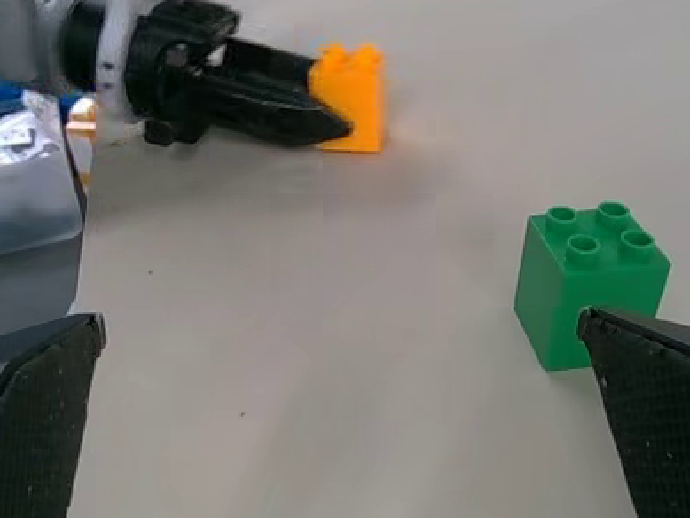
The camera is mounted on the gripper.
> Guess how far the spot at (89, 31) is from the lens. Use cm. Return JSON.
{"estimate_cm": 31.4}
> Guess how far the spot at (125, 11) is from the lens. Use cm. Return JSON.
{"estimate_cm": 30.7}
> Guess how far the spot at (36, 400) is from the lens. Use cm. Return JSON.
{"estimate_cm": 7.7}
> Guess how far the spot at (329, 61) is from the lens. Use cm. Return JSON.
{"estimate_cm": 31.3}
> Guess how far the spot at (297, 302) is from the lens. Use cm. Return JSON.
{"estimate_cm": 24.9}
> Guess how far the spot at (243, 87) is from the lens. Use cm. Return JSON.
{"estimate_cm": 31.3}
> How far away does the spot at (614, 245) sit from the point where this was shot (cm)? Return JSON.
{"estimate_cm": 20.7}
